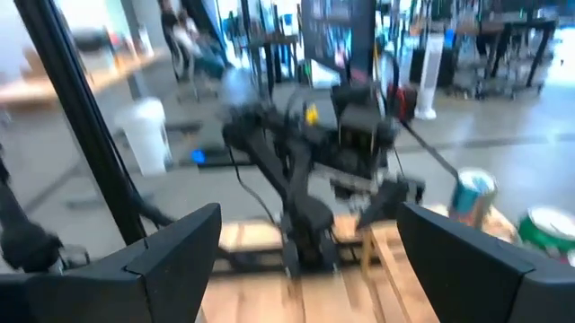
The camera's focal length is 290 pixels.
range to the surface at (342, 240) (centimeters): 71.1
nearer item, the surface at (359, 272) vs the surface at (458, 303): surface at (458, 303)
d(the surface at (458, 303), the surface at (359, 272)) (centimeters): 61.9
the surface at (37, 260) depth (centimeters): 61.2
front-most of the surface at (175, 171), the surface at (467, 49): surface at (175, 171)
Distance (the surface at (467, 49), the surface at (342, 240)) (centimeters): 474.4
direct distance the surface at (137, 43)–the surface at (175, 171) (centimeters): 127.7
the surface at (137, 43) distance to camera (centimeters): 272.8
